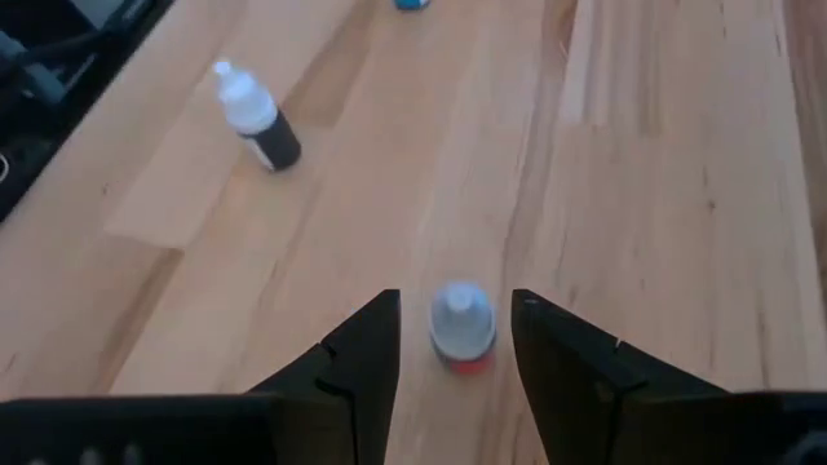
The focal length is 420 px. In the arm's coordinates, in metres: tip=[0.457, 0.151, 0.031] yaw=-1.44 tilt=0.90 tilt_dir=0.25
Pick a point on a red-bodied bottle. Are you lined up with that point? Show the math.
Red-bodied bottle: at (461, 322)
Where the gripper would land if it went straight down: (461, 305)
Offset right in the image ≈ 0.000 m
Offset up in the image ≈ -0.005 m
Image right, in the arm's axes = (cos(yaw), sin(yaw)) = (cos(-1.44), sin(-1.44)) = (0.130, -0.991)
Image up, in the arm's axes = (-sin(yaw), cos(yaw)) = (0.991, 0.130)
Move = offset right × image right + offset up × image up = 0.000 × (0.130, -0.991) + (-0.005) × (0.991, 0.130) = (-0.005, -0.001) m
New position = tip + move = (0.457, 0.151) + (-0.005, -0.001) = (0.452, 0.150) m
Length of the move = √((-0.005)² + (-0.001)²) = 0.005 m
Lined up (within 0.02 m)? 0.005 < 0.02, so yes
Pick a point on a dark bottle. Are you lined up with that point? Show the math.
Dark bottle: at (259, 119)
Where the gripper would land if it went straight down: (461, 305)
Offset right in the image ≈ -0.071 m
Offset up in the image ≈ 0.075 m
Image right, in the arm's axes = (cos(yaw), sin(yaw)) = (cos(-1.44), sin(-1.44)) = (0.130, -0.991)
Image up, in the arm's axes = (-sin(yaw), cos(yaw)) = (0.991, 0.130)
Move = offset right × image right + offset up × image up = -0.071 × (0.130, -0.991) + 0.075 × (0.991, 0.130) = (0.065, 0.080) m
New position = tip + move = (0.457, 0.151) + (0.065, 0.080) = (0.522, 0.231) m
Length of the move = √(0.065² + 0.080²) = 0.103 m
Lined up (within 0.02 m)? 0.103 ≥ 0.02, so no
